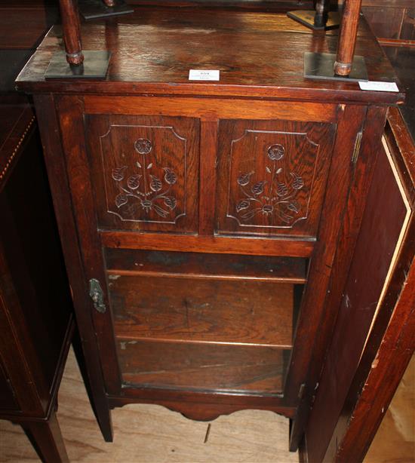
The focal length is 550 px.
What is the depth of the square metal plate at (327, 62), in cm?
83.9
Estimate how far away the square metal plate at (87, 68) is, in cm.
83.6
